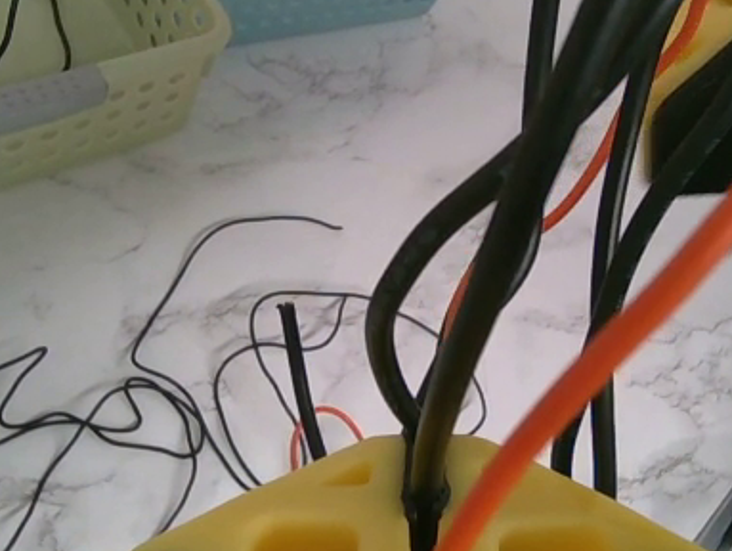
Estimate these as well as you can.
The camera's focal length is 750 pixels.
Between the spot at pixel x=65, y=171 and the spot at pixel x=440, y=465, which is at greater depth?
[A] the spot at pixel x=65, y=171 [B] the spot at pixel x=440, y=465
[A] the spot at pixel x=65, y=171
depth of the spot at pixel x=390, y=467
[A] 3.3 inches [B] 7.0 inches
[A] 3.3 inches
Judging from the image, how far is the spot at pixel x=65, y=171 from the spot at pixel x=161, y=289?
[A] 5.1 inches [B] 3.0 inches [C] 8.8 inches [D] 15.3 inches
[B] 3.0 inches
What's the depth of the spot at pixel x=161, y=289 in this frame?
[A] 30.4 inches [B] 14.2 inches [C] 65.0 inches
[B] 14.2 inches
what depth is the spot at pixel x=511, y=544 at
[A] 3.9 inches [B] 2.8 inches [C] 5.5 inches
[B] 2.8 inches
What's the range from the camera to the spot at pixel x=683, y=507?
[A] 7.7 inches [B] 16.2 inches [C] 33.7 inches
[B] 16.2 inches
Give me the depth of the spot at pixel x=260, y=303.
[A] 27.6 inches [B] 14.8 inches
[B] 14.8 inches
